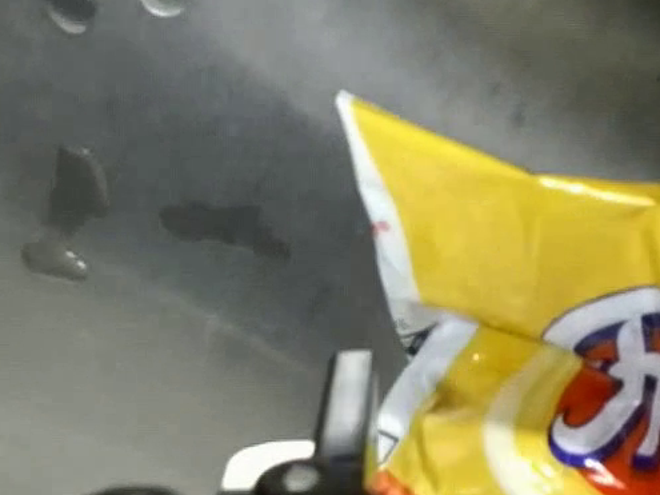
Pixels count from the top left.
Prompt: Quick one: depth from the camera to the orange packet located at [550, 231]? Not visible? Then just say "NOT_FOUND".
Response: 15.3 centimetres

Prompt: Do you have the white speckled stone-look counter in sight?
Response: no

